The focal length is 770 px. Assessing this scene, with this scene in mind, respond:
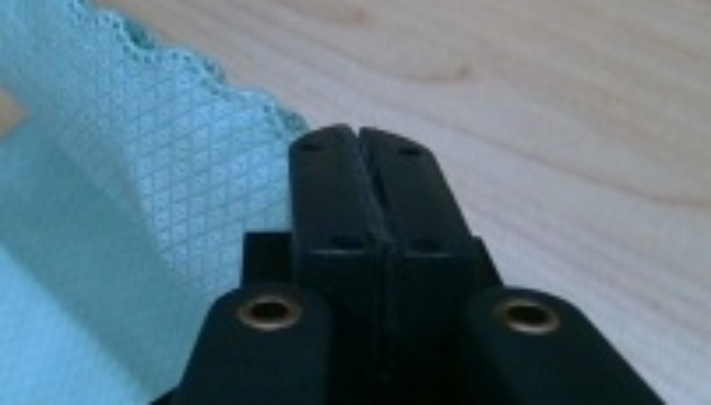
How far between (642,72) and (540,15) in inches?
1.18

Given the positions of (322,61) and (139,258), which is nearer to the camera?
(139,258)

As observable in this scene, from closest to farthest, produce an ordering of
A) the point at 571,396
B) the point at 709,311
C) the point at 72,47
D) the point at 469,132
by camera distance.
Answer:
the point at 571,396 → the point at 72,47 → the point at 709,311 → the point at 469,132

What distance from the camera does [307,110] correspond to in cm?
19.4

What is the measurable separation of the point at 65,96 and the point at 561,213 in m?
0.113

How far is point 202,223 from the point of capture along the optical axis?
0.323ft

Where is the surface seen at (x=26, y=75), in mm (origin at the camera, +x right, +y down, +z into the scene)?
(-53, -20, 119)

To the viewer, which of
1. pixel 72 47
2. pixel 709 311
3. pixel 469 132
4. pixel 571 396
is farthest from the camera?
pixel 469 132

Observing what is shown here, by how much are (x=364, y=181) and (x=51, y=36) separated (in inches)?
2.22

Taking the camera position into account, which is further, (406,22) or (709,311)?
(406,22)

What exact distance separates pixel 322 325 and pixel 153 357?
0.338ft

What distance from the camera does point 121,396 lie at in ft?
0.520

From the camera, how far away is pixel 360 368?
7.9cm

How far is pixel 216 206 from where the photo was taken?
0.098m

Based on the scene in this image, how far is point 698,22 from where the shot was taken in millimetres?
203

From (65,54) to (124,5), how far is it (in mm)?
111

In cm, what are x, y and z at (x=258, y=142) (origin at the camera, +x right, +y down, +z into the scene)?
(-1.3, -0.8, 9.8)

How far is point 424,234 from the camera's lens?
8.1 cm

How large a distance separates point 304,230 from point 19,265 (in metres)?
0.118

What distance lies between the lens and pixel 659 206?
17.8 cm

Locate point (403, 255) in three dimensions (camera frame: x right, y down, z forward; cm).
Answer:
(0.5, 0.5, 7.7)

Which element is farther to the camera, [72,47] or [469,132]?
[469,132]

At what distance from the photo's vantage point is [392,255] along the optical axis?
0.258ft
